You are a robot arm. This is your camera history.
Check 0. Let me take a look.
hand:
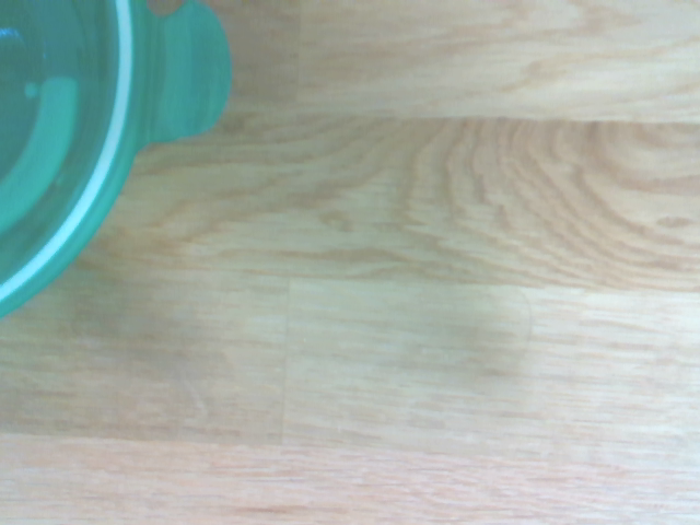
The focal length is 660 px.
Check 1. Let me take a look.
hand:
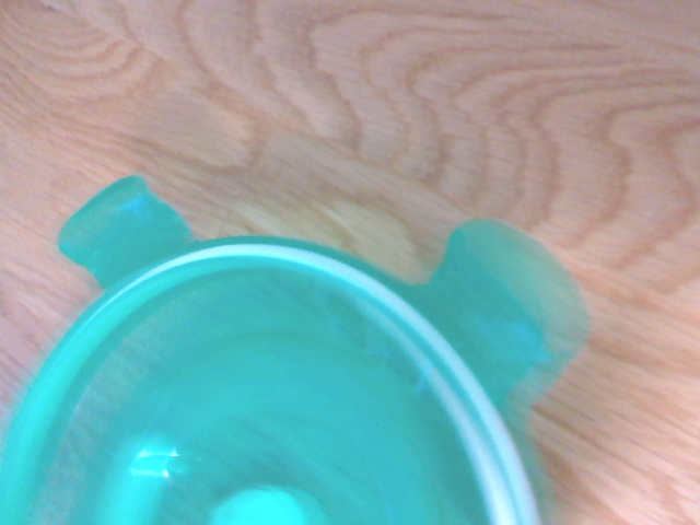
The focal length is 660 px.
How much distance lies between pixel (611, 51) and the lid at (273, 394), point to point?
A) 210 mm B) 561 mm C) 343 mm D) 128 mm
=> D
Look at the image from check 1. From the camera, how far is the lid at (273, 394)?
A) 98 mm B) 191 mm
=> B
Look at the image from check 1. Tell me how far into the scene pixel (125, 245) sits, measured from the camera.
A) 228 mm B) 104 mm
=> A
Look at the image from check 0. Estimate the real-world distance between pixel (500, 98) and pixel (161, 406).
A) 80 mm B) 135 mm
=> B
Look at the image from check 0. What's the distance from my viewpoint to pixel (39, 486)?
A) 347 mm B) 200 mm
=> B
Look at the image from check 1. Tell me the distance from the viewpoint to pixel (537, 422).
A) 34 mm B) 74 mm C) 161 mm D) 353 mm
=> C
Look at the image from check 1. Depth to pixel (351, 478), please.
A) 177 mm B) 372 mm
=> A
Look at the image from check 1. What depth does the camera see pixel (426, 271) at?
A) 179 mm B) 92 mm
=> A
